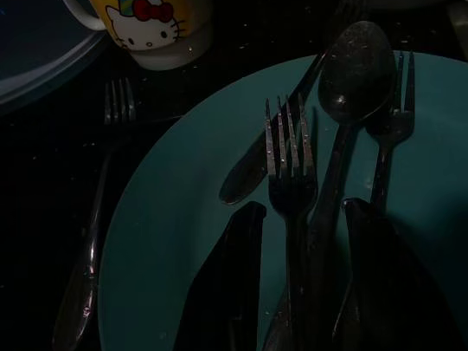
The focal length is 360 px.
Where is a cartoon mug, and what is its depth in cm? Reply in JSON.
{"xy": [157, 7], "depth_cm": 23.4}
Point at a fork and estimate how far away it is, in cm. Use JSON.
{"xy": [292, 193], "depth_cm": 16.7}
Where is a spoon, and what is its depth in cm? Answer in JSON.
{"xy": [355, 73], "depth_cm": 19.1}
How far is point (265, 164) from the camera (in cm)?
18.6
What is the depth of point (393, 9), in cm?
26.7
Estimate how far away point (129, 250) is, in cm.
15.6
